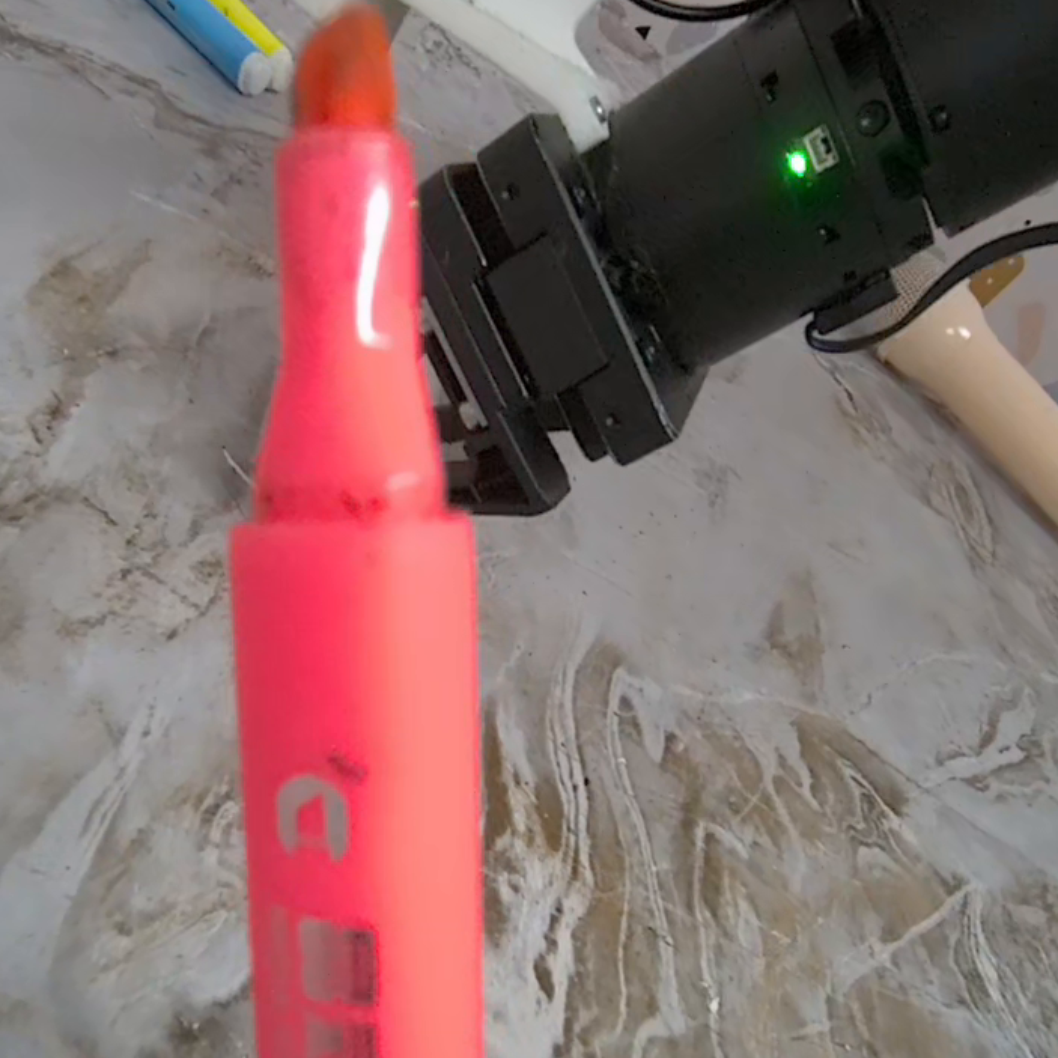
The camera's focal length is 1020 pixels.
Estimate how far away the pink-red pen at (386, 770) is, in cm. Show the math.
Actual size: about 1.4 cm
Endpoints: (241, 775), (480, 768)
Size in the image = sqrt((480 - 241)^2 + (775 - 768)^2) = 239 px
Depth = focal length * actual size / size in the image = 1020 * 1.4 / 239 = 6.0 cm
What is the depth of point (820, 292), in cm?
21.4
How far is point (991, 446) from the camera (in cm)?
50.6
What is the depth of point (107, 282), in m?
0.306
